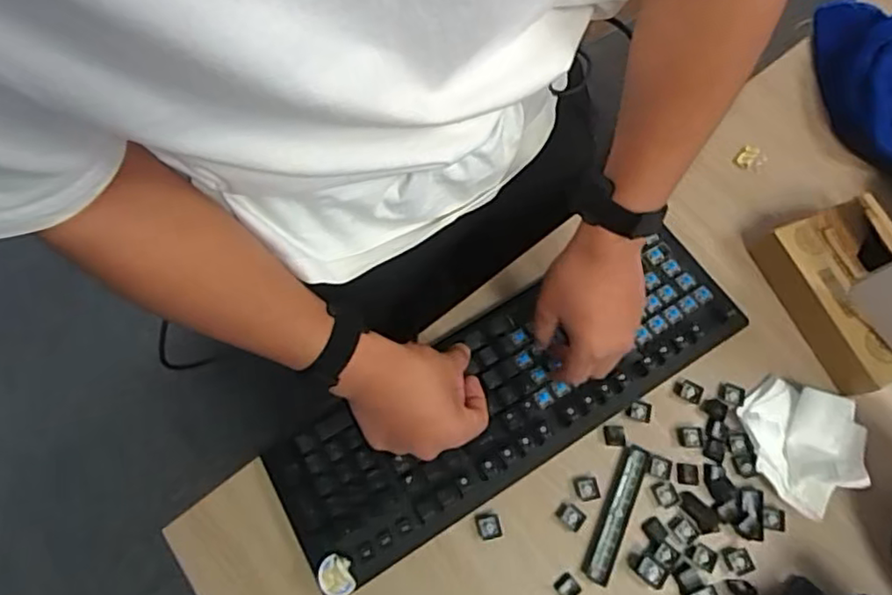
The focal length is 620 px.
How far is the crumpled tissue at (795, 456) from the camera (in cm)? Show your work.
Opposite edges: (804, 385), (804, 517)
Actual span ≈ 11.7 cm
Span in the image = 517 - 385 = 132 px
Depth = focal length × actual span / span in the image = 620 × 11.7 / 132 = 55.0 cm
